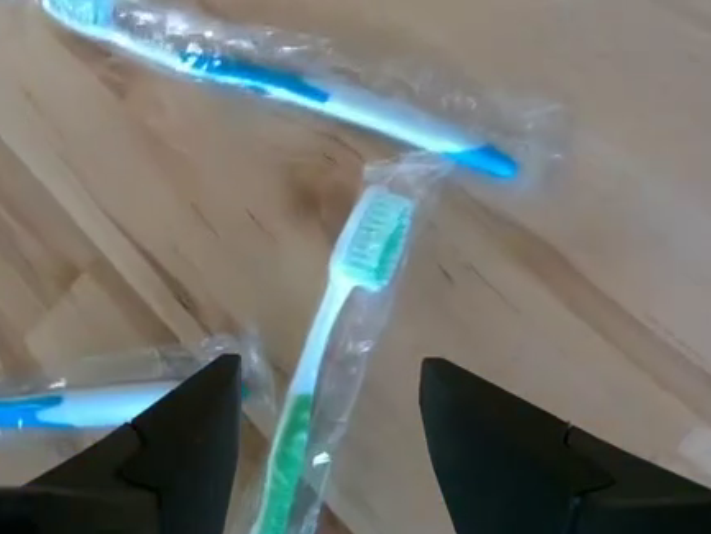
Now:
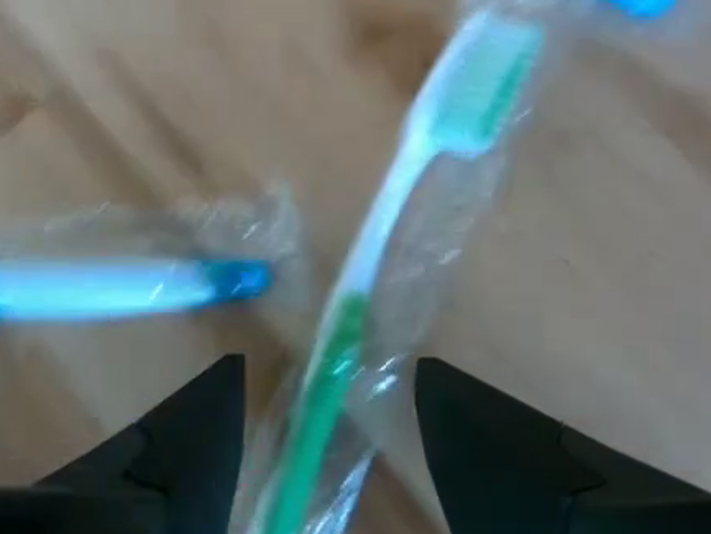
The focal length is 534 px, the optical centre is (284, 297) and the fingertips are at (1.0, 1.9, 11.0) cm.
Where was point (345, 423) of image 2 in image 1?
[302, 484]
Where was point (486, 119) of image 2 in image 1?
[383, 264]
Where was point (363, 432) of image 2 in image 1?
[314, 490]
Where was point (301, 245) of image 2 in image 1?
[264, 361]
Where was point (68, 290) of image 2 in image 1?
[115, 409]
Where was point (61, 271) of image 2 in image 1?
[109, 396]
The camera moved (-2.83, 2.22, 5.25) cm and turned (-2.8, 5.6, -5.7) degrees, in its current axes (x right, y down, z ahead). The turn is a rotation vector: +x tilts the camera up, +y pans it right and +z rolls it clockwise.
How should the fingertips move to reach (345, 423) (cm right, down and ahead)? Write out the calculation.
Same point in image 1: (302, 484)
Lens distortion: small
Corrected for the turn = (302, 484) rotated by (2.8, -5.6, 5.7) degrees = (233, 454)
Parallax in x = 233 - 345 = -112 px
Pixels from centre = 233 - 284 = -51 px
Depth = (focal length * move right - pixels from centre * move ahead) / parallax = (534 * (-2.83) - (-51) * 5.25) / (-112) = (-1511.22 - (-267.75)) / (-112) = -1243.47 / (-112) = 11.1 cm
Right of the camera = (x - centre x) * depth / focal length = (345 - 284) * 11.1 / 534 = 1.3 cm
Down from the camera = (y - centre y) * depth / focal length = (423 - 297) * 11.1 / 534 = 2.6 cm
Offset = (right, down, depth) - fingertips = (1.3, 2.6, 11.1) - (1.0, 1.9, 11.0) = (0.3, 0.7, 0.1) cm
Between the fingers? yes
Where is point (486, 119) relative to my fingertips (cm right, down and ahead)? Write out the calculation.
Same point in image 1: (383, 264)
Lens distortion: small
Corrected for the turn = (383, 264) rotated by (2.8, -5.6, 5.7) degrees = (334, 246)
Parallax in x = 334 - 486 = -152 px
Pixels from centre = 334 - 284 = 50 px
Depth = (focal length * move right - pixels from centre * move ahead) / parallax = (534 * (-2.83) - 50 * 5.25) / (-152) = (-1511.22 - 262.5) / (-152) = -1773.72 / (-152) = 11.7 cm
Right of the camera = (x - centre x) * depth / focal length = (486 - 284) * 11.7 / 534 = 4.4 cm
Down from the camera = (y - centre y) * depth / focal length = (119 - 297) * 11.7 / 534 = -3.9 cm
Offset = (right, down, depth) - fingertips = (4.4, -3.9, 11.7) - (1.0, 1.9, 11.0) = (3.4, -5.8, 0.7) cm
Between the fingers? no
